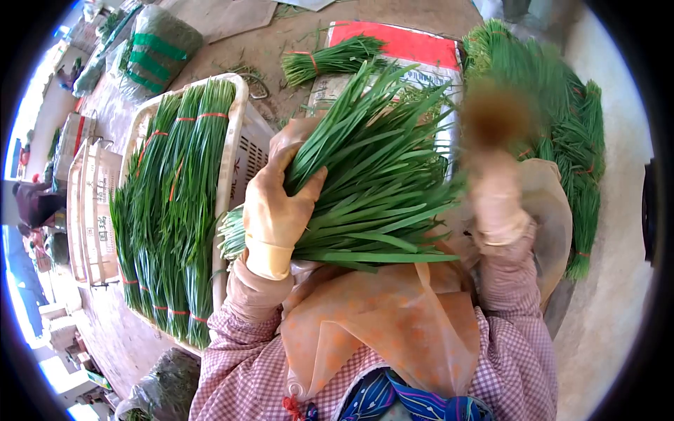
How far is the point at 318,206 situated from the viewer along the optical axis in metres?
0.26

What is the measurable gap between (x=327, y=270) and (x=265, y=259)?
136 millimetres

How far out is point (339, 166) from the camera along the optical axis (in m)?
0.26

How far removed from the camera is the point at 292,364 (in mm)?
163

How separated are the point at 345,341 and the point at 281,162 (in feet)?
0.64

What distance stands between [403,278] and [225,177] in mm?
346

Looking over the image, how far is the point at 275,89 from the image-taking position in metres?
0.74

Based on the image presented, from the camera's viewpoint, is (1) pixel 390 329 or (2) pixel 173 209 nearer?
(1) pixel 390 329

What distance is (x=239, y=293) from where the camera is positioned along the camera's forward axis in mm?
219

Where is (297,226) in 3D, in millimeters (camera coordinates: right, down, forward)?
(-35, 14, 222)

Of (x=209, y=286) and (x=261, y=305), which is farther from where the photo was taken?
(x=209, y=286)

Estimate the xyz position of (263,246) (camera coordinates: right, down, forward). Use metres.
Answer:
(-0.072, 0.035, 0.217)

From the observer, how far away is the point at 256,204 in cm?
21.6

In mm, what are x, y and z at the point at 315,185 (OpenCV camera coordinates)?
(-17, -30, 234)

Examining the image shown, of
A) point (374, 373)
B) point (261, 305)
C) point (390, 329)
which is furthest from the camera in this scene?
point (261, 305)

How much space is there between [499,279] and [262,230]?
0.31 meters

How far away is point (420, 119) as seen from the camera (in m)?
0.64

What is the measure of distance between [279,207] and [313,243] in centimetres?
7.3

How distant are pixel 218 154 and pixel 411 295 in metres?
0.42

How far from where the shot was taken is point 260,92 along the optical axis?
750 millimetres

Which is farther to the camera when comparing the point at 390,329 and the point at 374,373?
the point at 390,329

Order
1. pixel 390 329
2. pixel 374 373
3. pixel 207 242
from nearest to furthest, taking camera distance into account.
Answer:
pixel 374 373 < pixel 390 329 < pixel 207 242

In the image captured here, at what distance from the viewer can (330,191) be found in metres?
0.25
